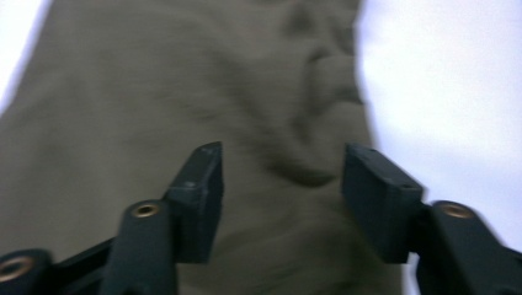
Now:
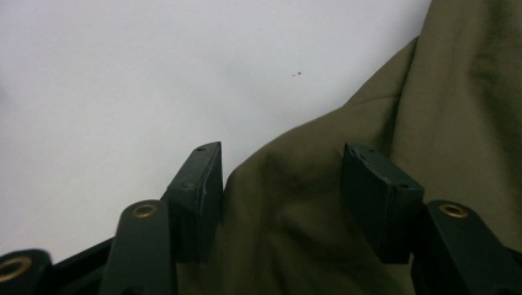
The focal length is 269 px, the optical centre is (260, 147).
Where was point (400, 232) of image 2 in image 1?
on the gripper
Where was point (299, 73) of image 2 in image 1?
out of view
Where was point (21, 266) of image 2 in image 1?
on the gripper
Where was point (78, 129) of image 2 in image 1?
out of view
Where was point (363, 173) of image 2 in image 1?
on the gripper
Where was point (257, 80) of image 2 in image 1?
out of view
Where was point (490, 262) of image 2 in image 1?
on the gripper
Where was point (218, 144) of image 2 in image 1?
on the gripper
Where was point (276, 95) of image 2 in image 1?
out of view
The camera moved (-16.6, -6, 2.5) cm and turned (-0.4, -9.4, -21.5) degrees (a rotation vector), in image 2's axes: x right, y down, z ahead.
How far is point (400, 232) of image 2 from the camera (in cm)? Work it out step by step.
In image 1: it moves with the camera, so can't triangulate
Depth ≈ 7.2 cm
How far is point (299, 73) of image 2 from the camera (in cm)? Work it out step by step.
In image 1: out of view, so can't triangulate
Depth ≈ 17.1 cm
